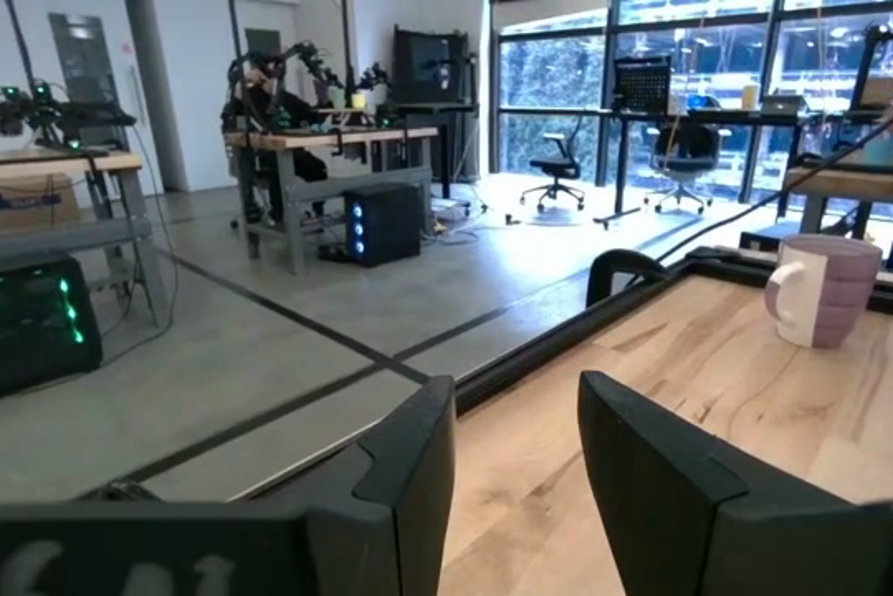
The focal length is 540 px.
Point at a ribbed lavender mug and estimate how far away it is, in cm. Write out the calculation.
Location: (821, 282)
Opposite edges: (800, 345), (836, 237)
Size in pixels = sqrt((836 - 800)**2 + (345 - 237)**2) = 114 px
Actual size ~ 11.8 cm
Distance from the camera = focal length * actual size / size in pixels = 540 * 11.8 / 114 = 55.9 cm
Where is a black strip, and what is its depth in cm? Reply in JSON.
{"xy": [318, 328], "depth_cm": 256.0}
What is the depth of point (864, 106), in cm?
272.2
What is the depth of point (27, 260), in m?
2.105
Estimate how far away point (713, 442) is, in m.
0.072
